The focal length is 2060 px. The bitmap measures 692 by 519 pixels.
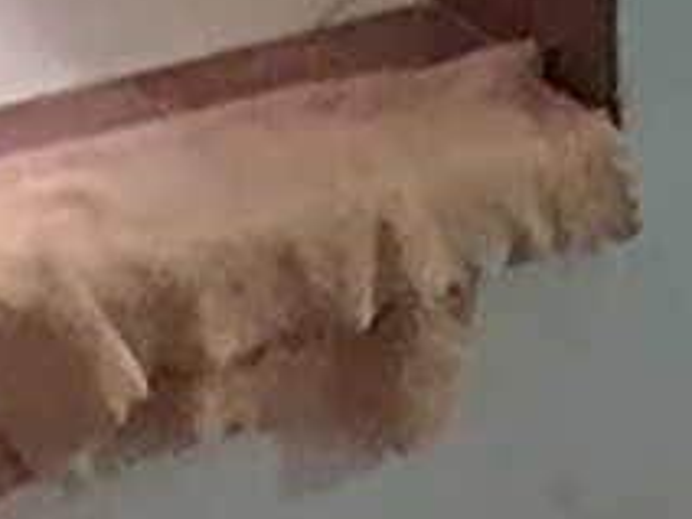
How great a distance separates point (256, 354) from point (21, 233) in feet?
0.311

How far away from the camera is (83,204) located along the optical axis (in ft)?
2.410

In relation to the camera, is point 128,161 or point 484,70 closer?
point 128,161

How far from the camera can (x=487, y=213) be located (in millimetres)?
745

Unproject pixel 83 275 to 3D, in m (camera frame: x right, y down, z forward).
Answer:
(-0.091, 0.006, 0.706)

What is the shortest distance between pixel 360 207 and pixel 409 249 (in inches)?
0.91

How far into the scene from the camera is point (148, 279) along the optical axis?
71.0 centimetres

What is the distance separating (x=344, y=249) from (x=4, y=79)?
0.236m

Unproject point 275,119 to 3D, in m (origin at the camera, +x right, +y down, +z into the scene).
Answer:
(-0.027, -0.053, 0.777)

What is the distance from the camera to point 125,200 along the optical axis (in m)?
0.735

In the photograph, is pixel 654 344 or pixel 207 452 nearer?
pixel 207 452

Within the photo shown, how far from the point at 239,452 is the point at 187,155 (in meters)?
0.111

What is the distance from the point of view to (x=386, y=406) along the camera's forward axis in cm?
77.5

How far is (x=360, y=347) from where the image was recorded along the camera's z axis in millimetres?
737

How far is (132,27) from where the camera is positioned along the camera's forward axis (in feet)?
4.134

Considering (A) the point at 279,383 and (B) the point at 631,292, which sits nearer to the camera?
(A) the point at 279,383

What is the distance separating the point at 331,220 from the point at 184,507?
0.407 ft

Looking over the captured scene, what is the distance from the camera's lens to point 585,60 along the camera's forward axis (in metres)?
0.741

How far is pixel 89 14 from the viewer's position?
4.277 feet

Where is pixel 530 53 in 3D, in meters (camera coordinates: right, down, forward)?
(0.069, -0.078, 0.785)

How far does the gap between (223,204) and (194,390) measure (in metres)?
0.070
